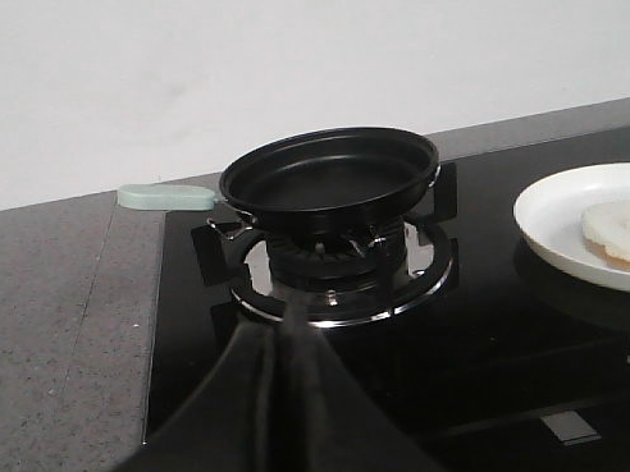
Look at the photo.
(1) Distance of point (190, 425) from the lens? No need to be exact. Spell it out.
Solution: Eight centimetres.
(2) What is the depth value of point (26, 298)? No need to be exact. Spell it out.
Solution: Fifty-four centimetres.
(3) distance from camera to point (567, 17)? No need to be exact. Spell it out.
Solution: Seventy-five centimetres.
